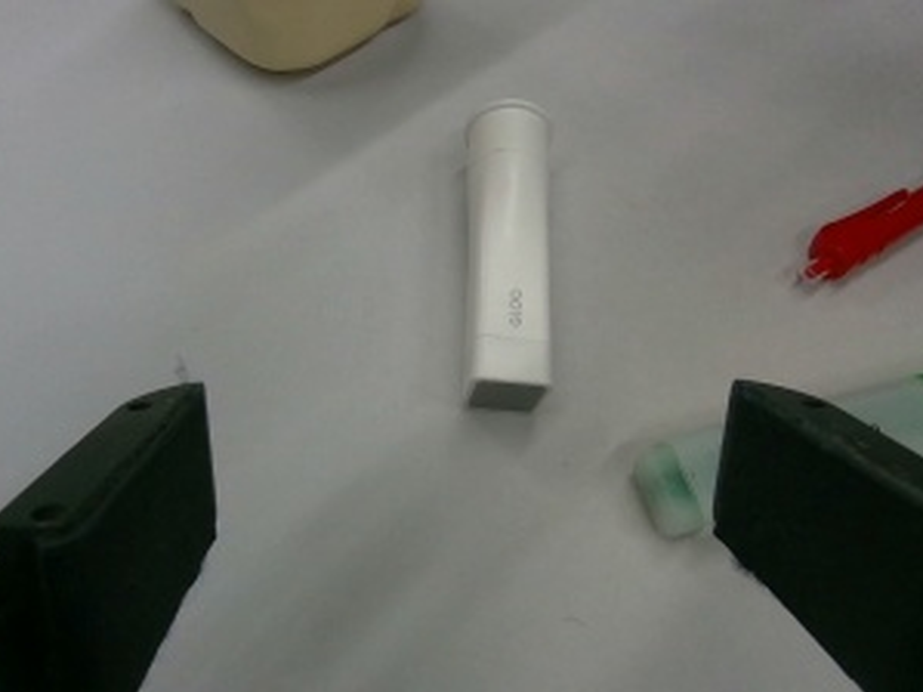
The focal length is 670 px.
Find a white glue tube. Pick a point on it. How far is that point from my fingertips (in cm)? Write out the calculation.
Where the fingertips would meet: pixel (470, 415), depth ≈ 11.4 cm
White glue tube: pixel (507, 366), depth ≈ 16.1 cm
Forward = object depth − fingertip depth = 16.1 − 11.4 = 4.7 cm
Right of the fingertips ≈ 1.3 cm
Down from the fingertips ≈ -0.9 cm
Straight-line distance = √(forward² + right² + down²) = √(4.7² + 1.3² + (-0.9)²) = 5.0 cm
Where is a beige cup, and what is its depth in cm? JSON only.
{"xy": [288, 35], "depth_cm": 20.5}
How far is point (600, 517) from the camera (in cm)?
16.5
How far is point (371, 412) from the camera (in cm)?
17.3
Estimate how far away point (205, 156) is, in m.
0.208
